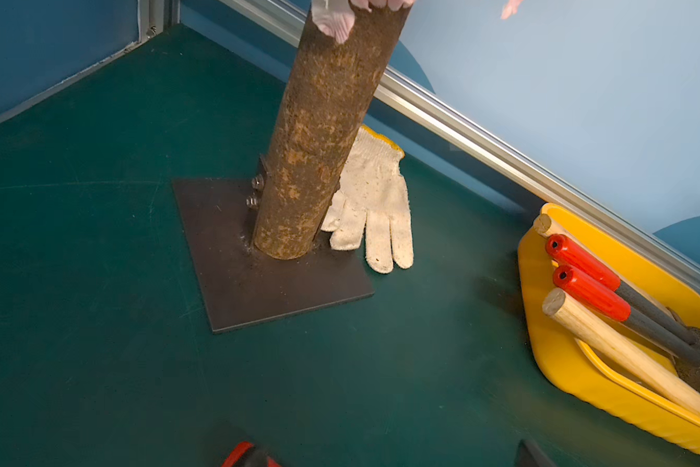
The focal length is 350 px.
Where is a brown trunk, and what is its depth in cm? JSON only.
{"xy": [335, 75], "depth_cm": 19.5}
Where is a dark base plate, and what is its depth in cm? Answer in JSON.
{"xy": [256, 289], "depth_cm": 27.3}
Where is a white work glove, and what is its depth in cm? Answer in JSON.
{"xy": [370, 206], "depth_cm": 39.0}
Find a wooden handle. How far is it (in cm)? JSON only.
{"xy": [561, 306], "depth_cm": 29.8}
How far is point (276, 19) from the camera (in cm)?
39.9
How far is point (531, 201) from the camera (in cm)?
53.8
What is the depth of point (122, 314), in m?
0.224
